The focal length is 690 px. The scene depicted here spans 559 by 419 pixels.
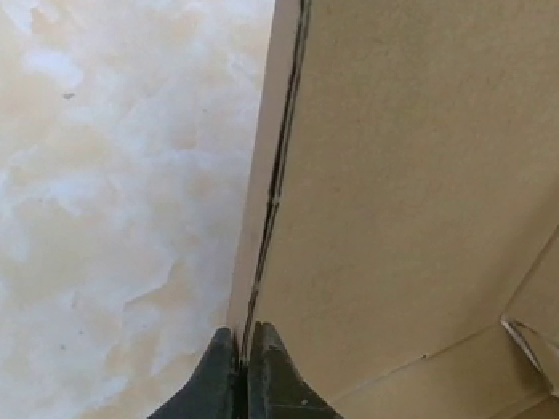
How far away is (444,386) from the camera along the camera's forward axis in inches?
9.42

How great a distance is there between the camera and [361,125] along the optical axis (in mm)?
139

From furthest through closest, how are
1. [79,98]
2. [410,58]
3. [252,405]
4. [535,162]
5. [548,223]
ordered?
[79,98]
[548,223]
[535,162]
[410,58]
[252,405]

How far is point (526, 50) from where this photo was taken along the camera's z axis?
15.2 centimetres

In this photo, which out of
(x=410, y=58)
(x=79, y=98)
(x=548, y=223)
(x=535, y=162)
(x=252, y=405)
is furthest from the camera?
(x=79, y=98)

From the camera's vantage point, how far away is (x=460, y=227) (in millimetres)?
189

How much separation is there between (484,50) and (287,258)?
0.060 m

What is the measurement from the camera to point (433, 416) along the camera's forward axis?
0.237 metres

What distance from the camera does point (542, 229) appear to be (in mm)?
219

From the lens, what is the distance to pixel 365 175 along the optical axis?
0.150 m

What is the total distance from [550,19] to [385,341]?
0.342ft

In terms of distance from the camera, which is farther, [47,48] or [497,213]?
[47,48]

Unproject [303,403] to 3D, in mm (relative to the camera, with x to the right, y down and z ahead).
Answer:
(3, 28, 98)

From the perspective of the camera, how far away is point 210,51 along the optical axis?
308mm

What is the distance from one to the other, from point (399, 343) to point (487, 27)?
0.109m

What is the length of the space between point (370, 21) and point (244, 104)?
180 millimetres

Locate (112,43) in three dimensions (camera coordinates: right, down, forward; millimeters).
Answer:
(-72, -71, 300)

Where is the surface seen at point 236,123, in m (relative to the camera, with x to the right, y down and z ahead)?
(-0.019, -0.036, 0.296)

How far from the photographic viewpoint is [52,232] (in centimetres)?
26.1

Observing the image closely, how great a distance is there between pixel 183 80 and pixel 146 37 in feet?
0.087

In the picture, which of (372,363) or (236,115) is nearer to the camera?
(372,363)

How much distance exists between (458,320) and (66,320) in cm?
13.9

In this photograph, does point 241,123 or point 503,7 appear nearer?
point 503,7
